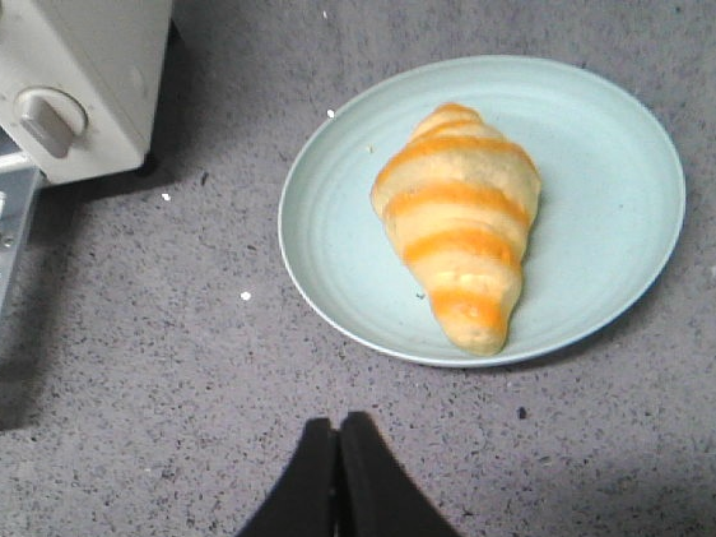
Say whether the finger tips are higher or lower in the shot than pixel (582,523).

Higher.

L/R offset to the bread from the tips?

Right 55 mm.

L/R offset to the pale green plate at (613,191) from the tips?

Right 142 mm.

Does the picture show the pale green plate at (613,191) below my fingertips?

No.

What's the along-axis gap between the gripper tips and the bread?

189 mm.

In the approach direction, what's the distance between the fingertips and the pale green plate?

220 mm.

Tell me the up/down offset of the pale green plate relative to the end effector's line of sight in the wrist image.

Up 6 mm.

